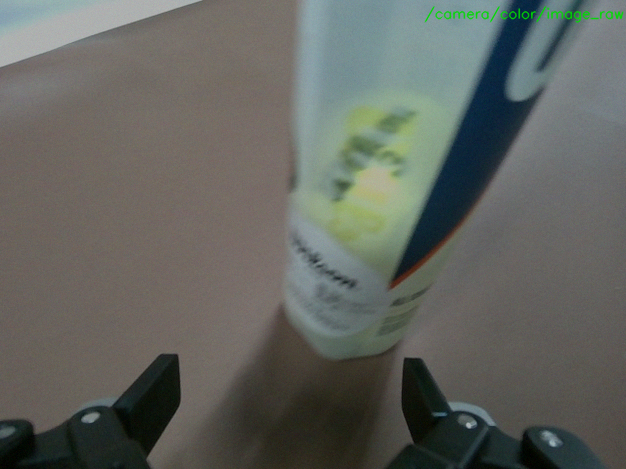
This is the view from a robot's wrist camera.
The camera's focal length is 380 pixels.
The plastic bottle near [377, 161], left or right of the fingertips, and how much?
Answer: right: 2.7 cm
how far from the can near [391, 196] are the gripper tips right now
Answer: 9.8 cm
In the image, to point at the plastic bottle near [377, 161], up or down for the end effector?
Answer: up
